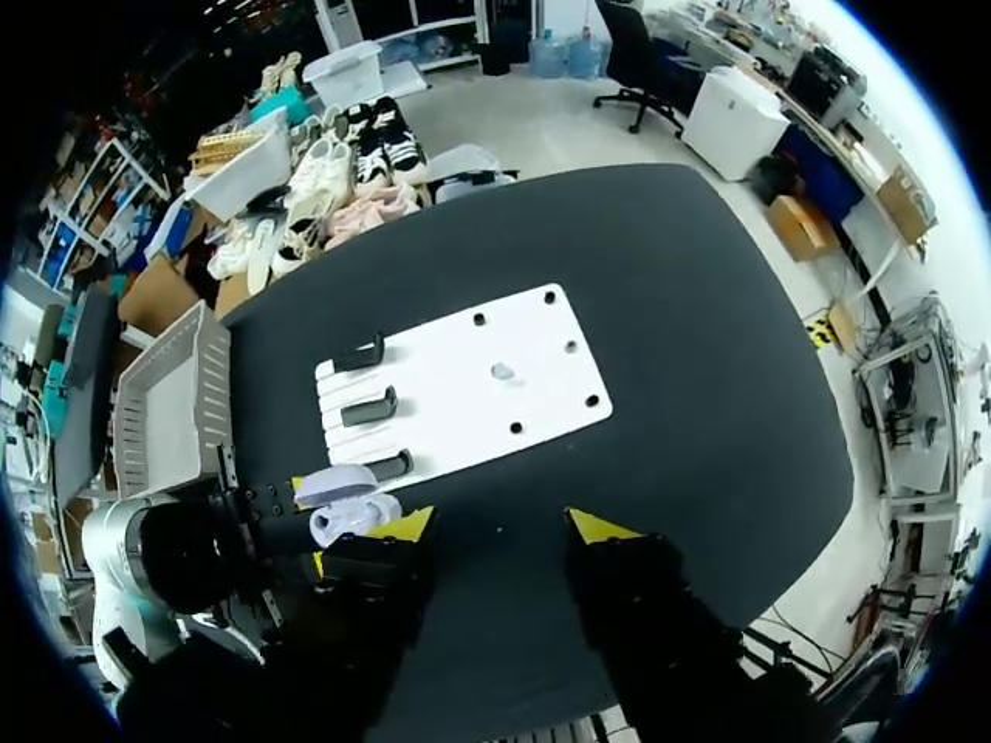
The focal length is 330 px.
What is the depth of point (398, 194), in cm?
62.5
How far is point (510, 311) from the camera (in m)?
0.347
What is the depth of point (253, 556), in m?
0.143
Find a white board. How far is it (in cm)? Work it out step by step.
Pixel: (486, 390)
Endpoints: (434, 321), (480, 461)
Span in the image = √((480 - 434)² + (461 - 321)²) = 147 px
Physical span ≈ 15.7 cm
Distance = focal length · physical span / span in the image = 330 · 15.7 / 147 = 35.2 cm
